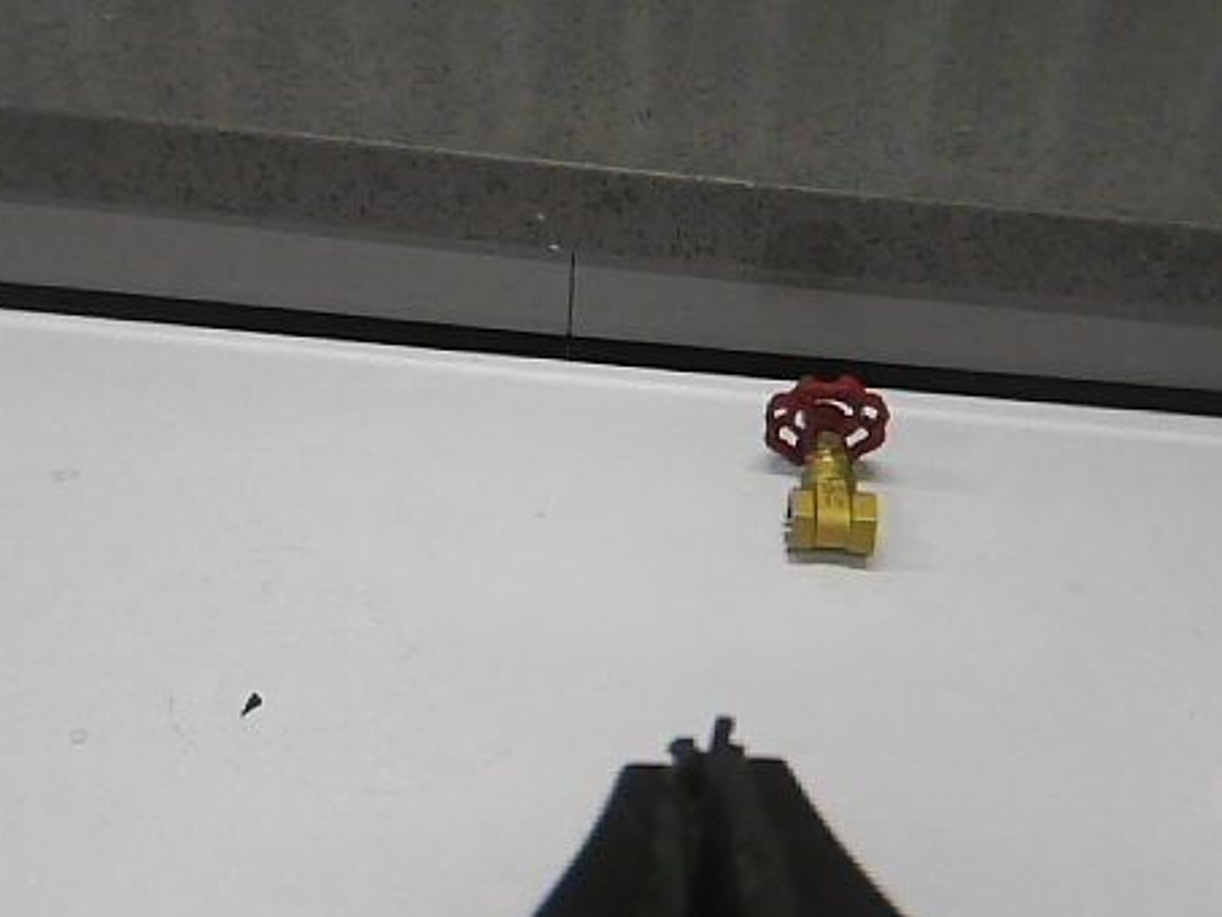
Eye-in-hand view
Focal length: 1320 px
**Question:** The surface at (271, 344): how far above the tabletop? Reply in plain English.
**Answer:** Its height is 0mm.

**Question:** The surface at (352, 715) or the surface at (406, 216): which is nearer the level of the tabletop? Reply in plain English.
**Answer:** The surface at (352, 715) is lower.

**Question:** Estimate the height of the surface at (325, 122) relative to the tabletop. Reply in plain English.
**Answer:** Its height is 99mm.

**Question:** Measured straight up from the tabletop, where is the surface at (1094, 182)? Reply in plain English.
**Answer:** Its height is 97mm.

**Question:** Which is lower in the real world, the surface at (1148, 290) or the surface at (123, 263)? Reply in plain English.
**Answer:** The surface at (123, 263) is lower.

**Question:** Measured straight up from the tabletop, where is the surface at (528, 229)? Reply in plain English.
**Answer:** Its height is 63mm.

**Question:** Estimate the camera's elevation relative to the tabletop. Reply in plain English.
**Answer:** It's 327mm up.

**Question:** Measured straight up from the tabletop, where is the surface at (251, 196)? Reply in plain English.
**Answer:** It's 67mm up.

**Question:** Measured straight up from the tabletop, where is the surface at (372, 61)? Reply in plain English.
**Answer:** Its height is 114mm.

